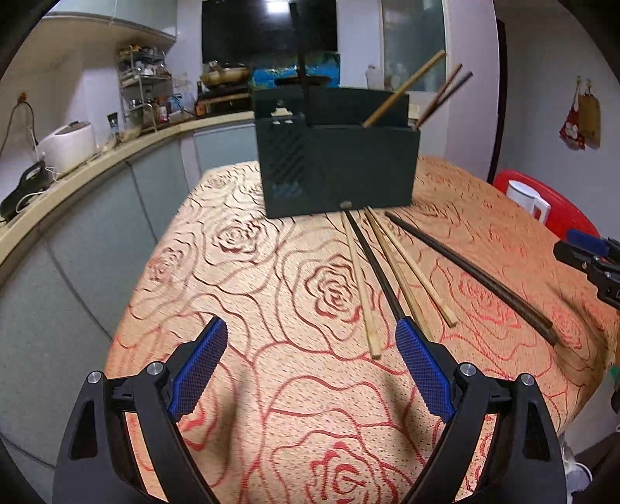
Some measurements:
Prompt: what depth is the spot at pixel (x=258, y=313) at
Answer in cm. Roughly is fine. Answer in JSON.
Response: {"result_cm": 18}

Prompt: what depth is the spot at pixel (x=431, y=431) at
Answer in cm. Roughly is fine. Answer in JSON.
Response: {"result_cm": 10}

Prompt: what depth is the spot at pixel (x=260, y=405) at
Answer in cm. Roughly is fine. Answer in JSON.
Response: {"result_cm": 12}

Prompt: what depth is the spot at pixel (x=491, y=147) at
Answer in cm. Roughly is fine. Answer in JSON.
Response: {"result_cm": 80}

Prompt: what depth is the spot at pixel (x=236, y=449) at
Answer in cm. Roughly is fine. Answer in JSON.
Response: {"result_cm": 10}

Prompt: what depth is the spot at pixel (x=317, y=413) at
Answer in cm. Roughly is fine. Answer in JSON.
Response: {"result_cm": 12}

